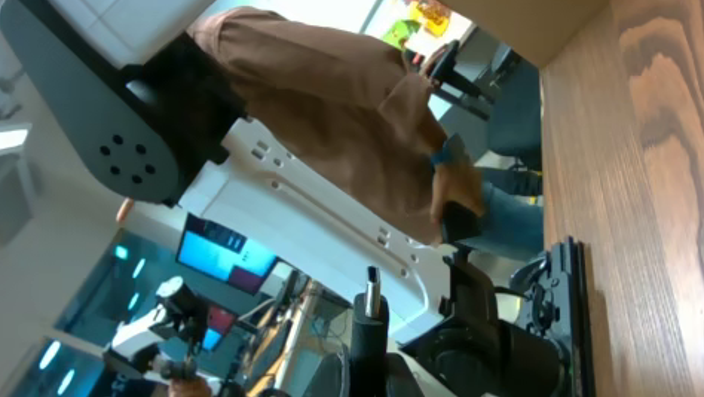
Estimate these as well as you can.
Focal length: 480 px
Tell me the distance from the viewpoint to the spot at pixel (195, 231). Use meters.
From the lens, the spot at pixel (195, 231) is about 1.738 m away.
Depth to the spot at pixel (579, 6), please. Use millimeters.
Relative to the camera, the spot at pixel (579, 6) sits at a depth of 697 mm.
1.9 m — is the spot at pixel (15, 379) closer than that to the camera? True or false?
false
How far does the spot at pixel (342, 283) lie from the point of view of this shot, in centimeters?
Seen from the camera, the spot at pixel (342, 283) lies at a depth of 33.8 cm.
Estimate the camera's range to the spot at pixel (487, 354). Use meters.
The depth of the spot at pixel (487, 354) is 0.360 m.
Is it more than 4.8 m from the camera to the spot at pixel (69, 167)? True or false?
false
